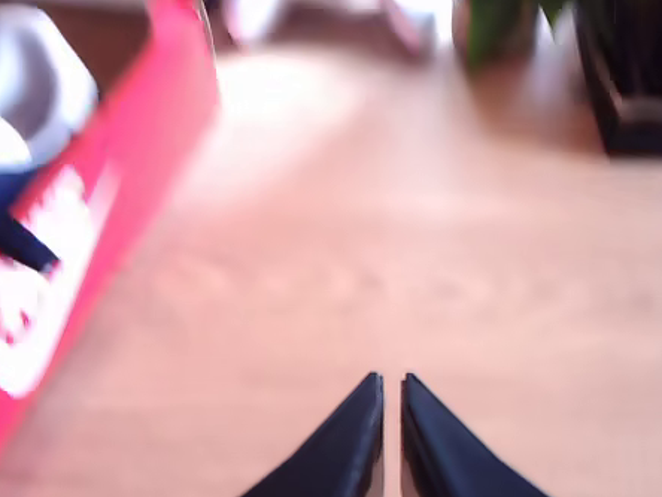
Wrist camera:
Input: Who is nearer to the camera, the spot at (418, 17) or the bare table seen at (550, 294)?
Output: the bare table seen at (550, 294)
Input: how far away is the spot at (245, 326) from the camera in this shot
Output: 0.332 metres
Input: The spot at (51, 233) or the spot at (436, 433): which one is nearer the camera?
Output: the spot at (436, 433)
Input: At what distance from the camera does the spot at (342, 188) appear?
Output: 0.394 metres
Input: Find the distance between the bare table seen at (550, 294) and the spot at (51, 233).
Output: 0.229 metres
